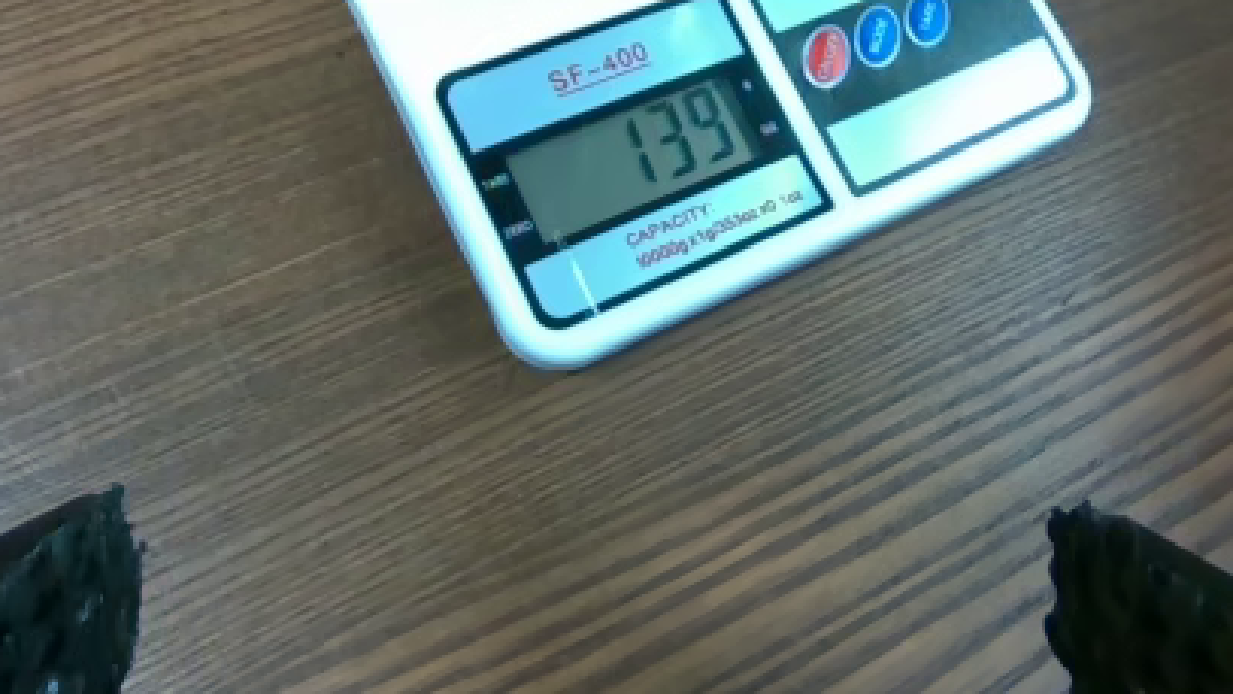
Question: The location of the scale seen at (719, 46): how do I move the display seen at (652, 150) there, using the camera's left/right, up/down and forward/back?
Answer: right 15 mm, up 23 mm and forward 10 mm

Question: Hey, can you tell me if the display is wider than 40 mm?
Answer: nope

